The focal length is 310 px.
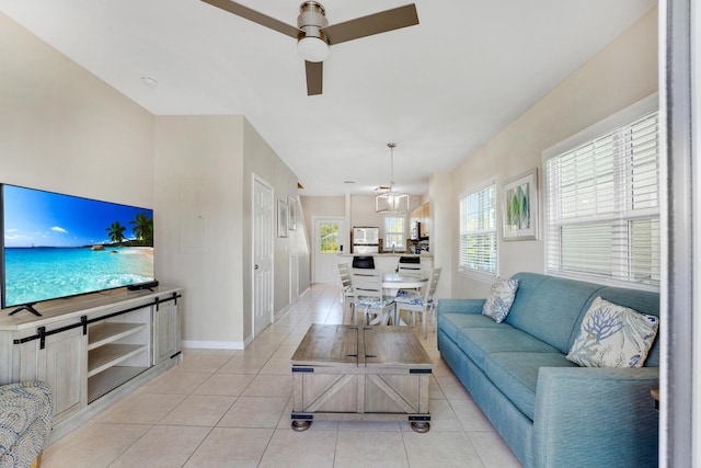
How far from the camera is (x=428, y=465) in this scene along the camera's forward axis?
1723mm

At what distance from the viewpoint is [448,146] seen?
15.1 feet

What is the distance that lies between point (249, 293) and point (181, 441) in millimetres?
1889

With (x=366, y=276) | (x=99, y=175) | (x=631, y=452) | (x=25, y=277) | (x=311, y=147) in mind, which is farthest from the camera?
(x=311, y=147)

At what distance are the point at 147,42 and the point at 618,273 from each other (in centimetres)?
377

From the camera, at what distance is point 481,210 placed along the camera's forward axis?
15.7 feet

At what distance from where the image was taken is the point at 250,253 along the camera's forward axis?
380cm

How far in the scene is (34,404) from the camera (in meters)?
1.53

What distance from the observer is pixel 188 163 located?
11.7ft

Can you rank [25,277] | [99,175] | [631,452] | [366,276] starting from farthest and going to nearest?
[366,276], [99,175], [25,277], [631,452]

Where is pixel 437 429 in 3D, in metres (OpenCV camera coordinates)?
(0.57, 1.29, 2.05)

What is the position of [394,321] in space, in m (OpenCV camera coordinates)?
(0.60, 1.19, 4.24)

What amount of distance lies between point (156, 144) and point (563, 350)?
434cm

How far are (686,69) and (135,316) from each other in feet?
11.3

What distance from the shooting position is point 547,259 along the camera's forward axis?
3.02 metres

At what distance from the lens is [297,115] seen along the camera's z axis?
3.49 m

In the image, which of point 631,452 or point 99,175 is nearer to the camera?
point 631,452

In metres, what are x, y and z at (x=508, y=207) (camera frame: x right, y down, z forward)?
(1.92, -0.32, 3.77)

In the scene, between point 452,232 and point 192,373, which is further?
point 452,232

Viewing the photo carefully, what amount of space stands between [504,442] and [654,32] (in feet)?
8.78

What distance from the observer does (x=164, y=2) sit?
186cm

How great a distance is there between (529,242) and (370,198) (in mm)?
6184

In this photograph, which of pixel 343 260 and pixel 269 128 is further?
pixel 343 260
